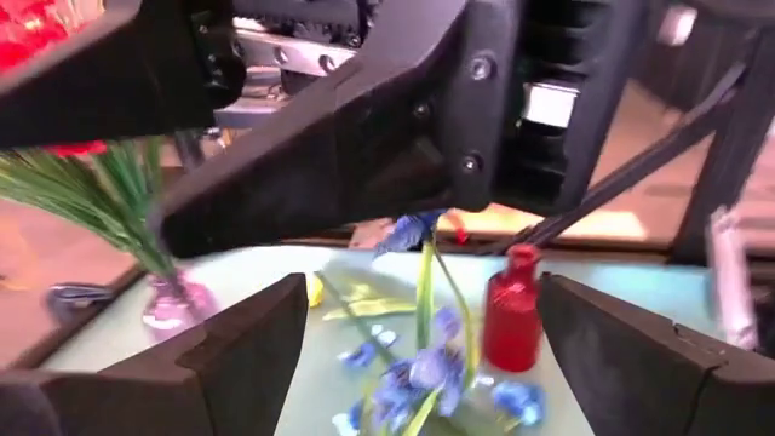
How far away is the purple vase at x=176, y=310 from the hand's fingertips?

~31.6 centimetres

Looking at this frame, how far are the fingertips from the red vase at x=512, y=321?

~28.7 centimetres

